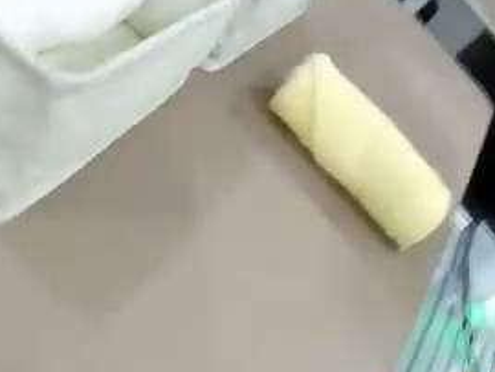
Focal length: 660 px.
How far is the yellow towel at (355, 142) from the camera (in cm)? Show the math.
Actual size ≈ 20.9 cm
Opposite edges: (290, 76), (436, 226)
Size in pixels = √((436 − 290)² + (226 − 76)²) = 209 px
Distance from the camera = focal length × actual size / size in pixels = 660 × 20.9 / 209 = 66.0 cm
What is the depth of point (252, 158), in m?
0.62
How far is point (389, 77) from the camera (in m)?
0.87
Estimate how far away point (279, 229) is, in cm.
58.6
